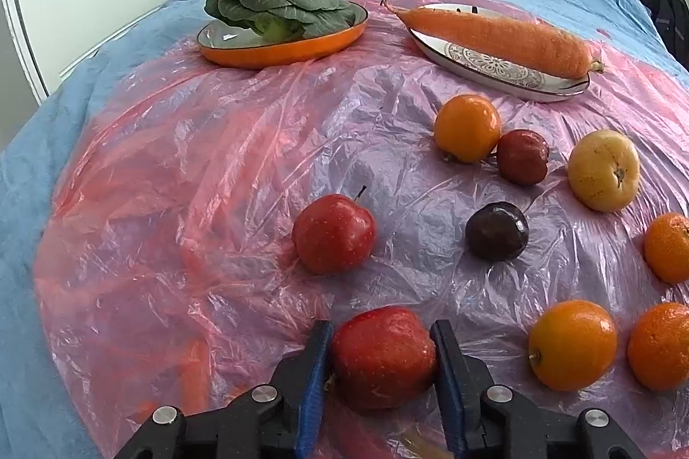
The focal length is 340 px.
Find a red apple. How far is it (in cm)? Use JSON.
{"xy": [382, 359], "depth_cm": 9.2}
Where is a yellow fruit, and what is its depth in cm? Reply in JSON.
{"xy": [604, 170], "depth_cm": 16.1}
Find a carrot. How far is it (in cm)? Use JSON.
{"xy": [497, 33], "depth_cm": 24.0}
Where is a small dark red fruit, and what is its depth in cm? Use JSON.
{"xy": [523, 156], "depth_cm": 17.2}
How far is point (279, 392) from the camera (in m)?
0.074
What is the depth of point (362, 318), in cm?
10.6
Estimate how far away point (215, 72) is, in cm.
22.0
